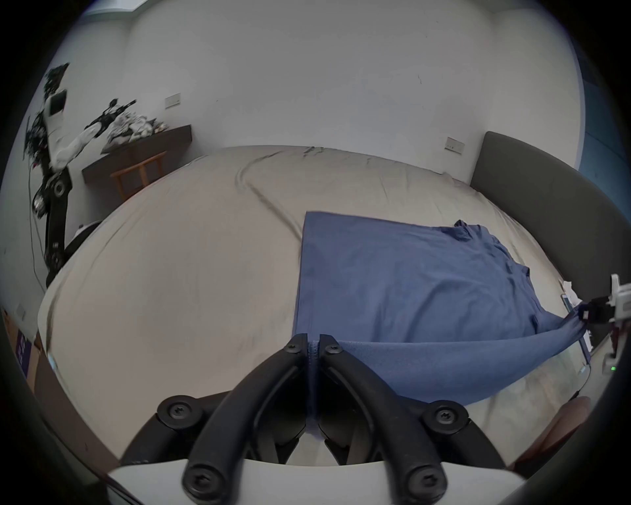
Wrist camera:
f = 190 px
Q: What's the range from the camera to point x=437, y=263? No need to be exact.
A: ~35 cm.
Q: How far from point x=471, y=254 is point x=193, y=302? No need to be exact.
A: ~63 cm.
Q: Is point x=223, y=235 more in the foreground than point x=193, y=302?
A: No.
Q: Say the depth of point x=304, y=88. No need to be exact.
A: ~88 cm.
Q: Camera-to-point x=464, y=210 range? No need to be exact.
A: ~62 cm.
Q: Do you think point x=426, y=117 or point x=471, y=254 is closer to the camera?
A: Point x=471, y=254.
Q: Tell me how far it is between point x=437, y=263 and point x=304, y=88. No need to be exact.
A: ~124 cm.
